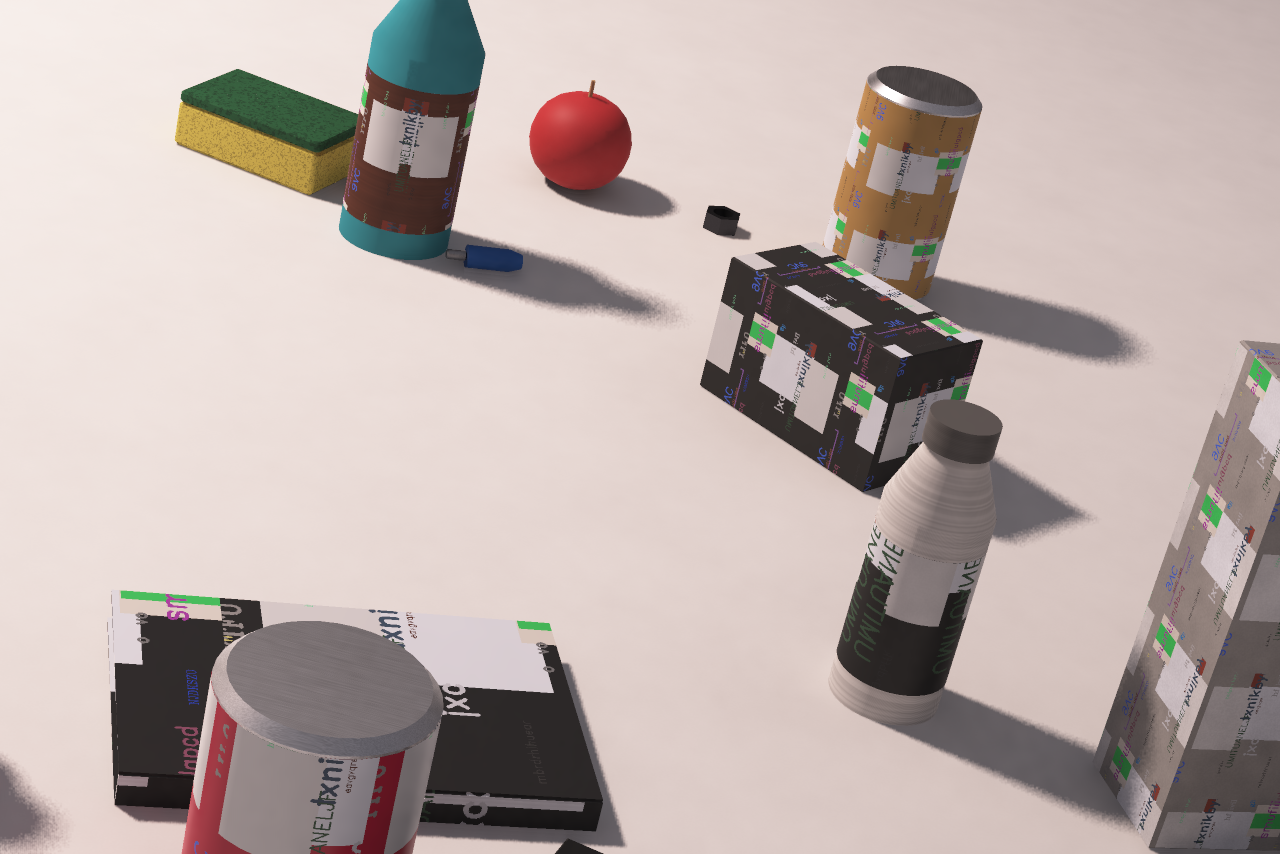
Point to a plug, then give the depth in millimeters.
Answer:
(487, 258), 1406 millimeters

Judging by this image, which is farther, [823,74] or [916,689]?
[823,74]

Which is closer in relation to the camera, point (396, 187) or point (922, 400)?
point (922, 400)

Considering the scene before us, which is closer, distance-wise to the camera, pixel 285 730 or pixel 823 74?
pixel 285 730

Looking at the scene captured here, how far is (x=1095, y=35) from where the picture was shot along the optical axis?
2068 millimetres

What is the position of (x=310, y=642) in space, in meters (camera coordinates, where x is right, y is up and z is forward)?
(-0.106, -0.070, 0.848)

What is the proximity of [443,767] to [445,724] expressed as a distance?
0.028 meters

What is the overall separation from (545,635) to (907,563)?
150 millimetres

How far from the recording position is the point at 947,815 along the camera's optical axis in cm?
104.0

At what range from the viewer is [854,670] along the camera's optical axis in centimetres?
108.8

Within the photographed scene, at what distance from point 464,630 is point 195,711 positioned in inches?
5.17

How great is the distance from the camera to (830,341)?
127.2 cm

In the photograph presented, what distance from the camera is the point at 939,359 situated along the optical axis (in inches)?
49.80

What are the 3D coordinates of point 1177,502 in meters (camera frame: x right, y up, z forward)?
(0.274, -0.039, 1.341)

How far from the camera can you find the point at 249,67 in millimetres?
1608

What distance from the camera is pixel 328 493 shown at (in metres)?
1.162

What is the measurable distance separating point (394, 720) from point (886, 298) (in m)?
0.547

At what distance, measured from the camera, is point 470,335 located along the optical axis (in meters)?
1.337

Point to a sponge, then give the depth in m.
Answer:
(268, 130), 1.447 m
